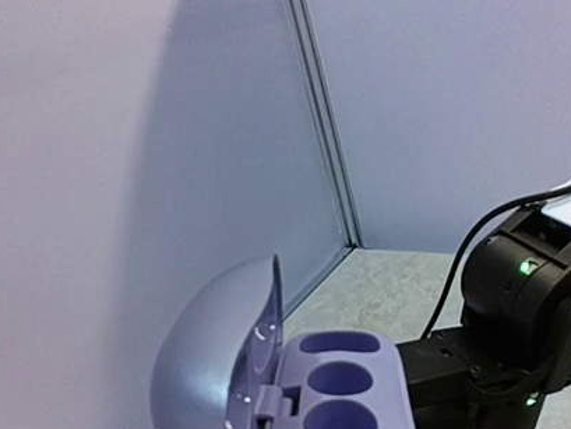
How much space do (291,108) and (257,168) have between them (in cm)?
15.2

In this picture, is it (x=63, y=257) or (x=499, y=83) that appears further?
(x=499, y=83)

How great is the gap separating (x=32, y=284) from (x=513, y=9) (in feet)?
2.57

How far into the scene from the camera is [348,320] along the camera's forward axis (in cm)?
73.6

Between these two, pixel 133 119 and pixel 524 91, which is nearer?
pixel 133 119

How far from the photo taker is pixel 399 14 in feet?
2.53

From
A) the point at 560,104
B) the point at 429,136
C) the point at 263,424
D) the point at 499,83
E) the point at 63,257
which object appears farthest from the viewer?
the point at 429,136

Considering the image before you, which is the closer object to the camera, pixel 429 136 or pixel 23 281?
pixel 23 281

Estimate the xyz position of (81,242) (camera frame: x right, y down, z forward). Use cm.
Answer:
(-25.1, 3.2, 55.0)

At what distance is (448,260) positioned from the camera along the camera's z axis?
81.6 centimetres

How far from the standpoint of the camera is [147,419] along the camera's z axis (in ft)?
2.00

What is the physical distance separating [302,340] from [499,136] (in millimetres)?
765

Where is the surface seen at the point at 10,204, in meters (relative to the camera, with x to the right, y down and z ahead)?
(-0.311, -0.014, 0.478)

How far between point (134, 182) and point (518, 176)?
62.8 centimetres

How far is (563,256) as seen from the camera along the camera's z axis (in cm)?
21.2

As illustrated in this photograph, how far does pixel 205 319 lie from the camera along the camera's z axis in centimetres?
7.6

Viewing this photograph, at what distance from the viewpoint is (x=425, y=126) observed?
836 mm

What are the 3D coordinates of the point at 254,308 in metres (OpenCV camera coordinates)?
(-0.005, 0.016, 0.080)

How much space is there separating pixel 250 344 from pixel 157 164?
59.7 cm

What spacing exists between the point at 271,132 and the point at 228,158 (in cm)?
12.0

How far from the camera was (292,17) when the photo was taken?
2.863ft

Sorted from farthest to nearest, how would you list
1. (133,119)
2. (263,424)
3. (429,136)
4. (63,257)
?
1. (429,136)
2. (133,119)
3. (63,257)
4. (263,424)

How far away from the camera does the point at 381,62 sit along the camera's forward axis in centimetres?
83.3
